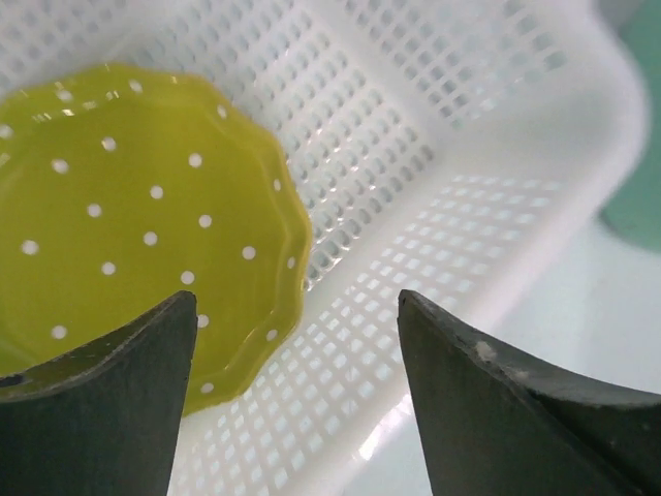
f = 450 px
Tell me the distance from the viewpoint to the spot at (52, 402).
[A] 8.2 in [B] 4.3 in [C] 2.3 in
C

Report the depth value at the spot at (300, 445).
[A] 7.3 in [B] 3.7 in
A

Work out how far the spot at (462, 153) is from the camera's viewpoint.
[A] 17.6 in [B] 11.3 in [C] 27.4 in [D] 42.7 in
B

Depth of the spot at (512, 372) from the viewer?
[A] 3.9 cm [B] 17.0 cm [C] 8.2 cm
C

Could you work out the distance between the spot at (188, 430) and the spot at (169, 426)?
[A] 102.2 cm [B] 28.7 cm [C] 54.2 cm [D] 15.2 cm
D

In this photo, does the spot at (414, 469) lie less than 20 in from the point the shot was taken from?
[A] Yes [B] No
A

